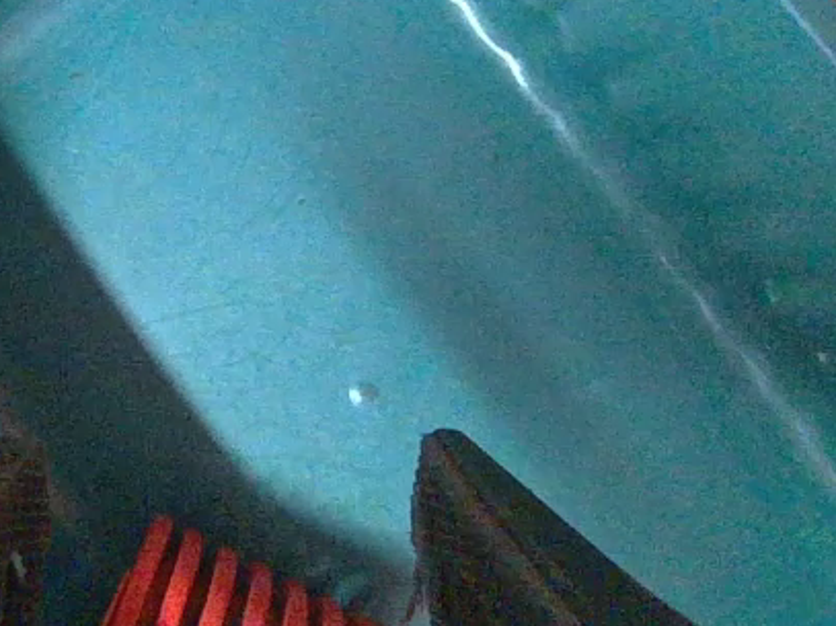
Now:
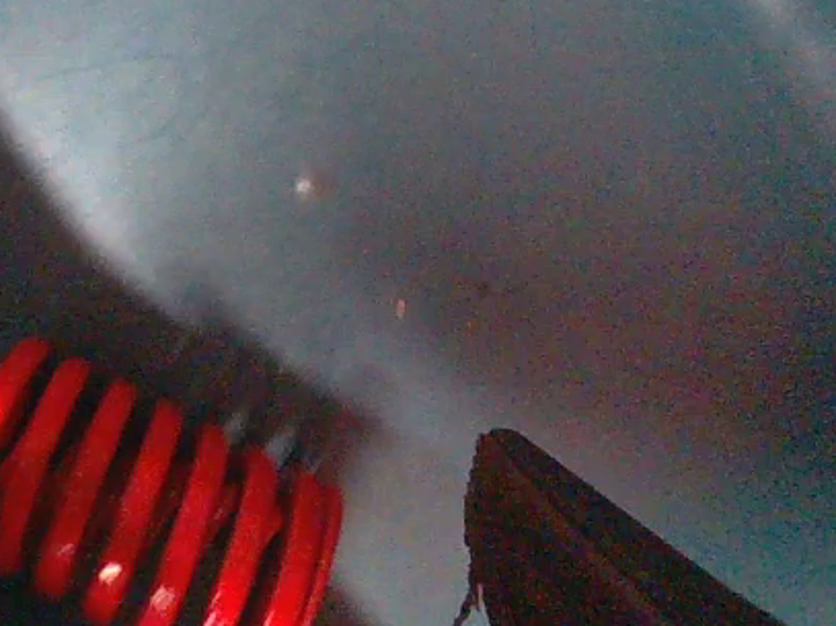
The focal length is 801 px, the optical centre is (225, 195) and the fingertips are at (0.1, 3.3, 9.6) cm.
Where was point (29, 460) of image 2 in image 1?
[170, 611]
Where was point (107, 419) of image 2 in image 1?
[221, 576]
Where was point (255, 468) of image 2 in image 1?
[329, 610]
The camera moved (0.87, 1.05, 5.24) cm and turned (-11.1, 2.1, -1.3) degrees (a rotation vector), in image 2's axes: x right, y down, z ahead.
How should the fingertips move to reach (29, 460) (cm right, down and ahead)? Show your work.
Same point in image 1: (170, 611)
Lens distortion: small
Corrected for the turn = (170, 611) rotated by (11.1, -2.1, 1.3) degrees = (139, 429)
Parallax in x = 139 - 29 = 110 px
Pixels from centre = 139 - 225 = -86 px
Depth = (focal length * move right - pixels from centre * move ahead) / parallax = (801 * 0.87 - (-86) * 5.24) / 110 = (696.87 - (-450.64)) / 110 = 1147.51 / 110 = 10.4 cm
Right of the camera = (x - centre x) * depth / focal length = (29 - 225) * 10.4 / 801 = -2.5 cm
Down from the camera = (y - centre y) * depth / focal length = (460 - 195) * 10.4 / 801 = 3.4 cm
Offset = (right, down, depth) - fingertips = (-2.5, 3.4, 10.4) - (0.1, 3.3, 9.6) = (-2.6, 0.1, 0.8) cm
Between the fingers? maybe
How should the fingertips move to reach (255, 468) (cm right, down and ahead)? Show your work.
Same point in image 1: (329, 610)
Lens distortion: small, but there's too little parallax to triangulate reliably
Depth by eye ≈ 10.6 cm
Right of the camera = (x - centre x) * depth / focal length = (255 - 225) * 10.6 / 801 = 0.4 cm
Down from the camera = (y - centre y) * depth / focal length = (468 - 195) * 10.6 / 801 = 3.6 cm
Offset = (right, down, depth) - fingertips = (0.4, 3.6, 10.6) - (0.1, 3.3, 9.6) = (0.3, 0.3, 1.0) cm
Between the fingers? maybe
